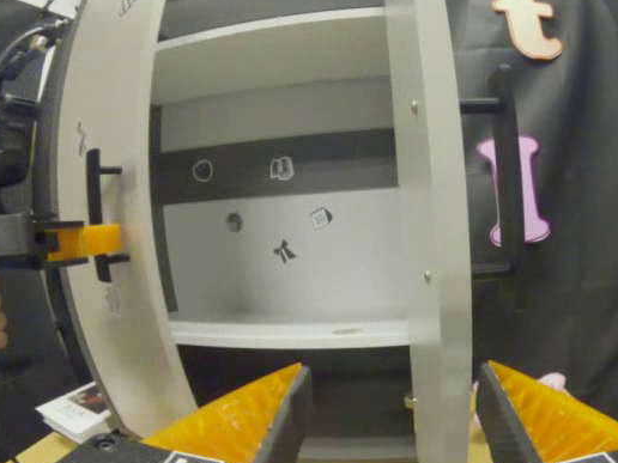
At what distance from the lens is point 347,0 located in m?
0.581

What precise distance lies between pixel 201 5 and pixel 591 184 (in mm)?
1031

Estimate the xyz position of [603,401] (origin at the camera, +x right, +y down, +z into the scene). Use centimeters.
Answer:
(91.4, 65.9, 86.2)

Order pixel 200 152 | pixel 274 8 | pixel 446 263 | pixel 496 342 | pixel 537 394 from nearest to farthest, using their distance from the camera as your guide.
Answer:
pixel 537 394 < pixel 446 263 < pixel 274 8 < pixel 200 152 < pixel 496 342

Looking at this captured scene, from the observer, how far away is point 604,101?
76.9 centimetres

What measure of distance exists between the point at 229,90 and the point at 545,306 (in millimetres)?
976

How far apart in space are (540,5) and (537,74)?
0.948ft

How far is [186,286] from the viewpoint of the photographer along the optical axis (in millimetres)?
788

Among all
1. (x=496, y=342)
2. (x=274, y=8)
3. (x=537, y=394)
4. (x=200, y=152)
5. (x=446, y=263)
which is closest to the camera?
(x=537, y=394)

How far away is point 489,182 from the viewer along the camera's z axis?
85.8 centimetres

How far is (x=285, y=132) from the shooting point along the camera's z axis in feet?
2.287

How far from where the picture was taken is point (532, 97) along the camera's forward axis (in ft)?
2.698

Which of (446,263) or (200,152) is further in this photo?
(200,152)

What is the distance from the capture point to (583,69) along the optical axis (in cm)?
77.9

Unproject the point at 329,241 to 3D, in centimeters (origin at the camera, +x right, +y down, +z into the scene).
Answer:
(3.9, 2.1, 72.3)

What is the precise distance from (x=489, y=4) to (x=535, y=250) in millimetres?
823

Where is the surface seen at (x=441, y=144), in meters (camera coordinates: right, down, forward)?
(0.055, -0.042, 0.151)

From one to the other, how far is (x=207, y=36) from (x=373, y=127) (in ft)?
1.146

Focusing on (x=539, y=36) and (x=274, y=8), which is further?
(x=539, y=36)

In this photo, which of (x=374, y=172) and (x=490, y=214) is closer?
(x=374, y=172)

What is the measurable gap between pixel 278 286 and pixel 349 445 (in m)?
0.367

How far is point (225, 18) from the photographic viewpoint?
2.079 ft

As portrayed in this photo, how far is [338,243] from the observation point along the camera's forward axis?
0.720 m
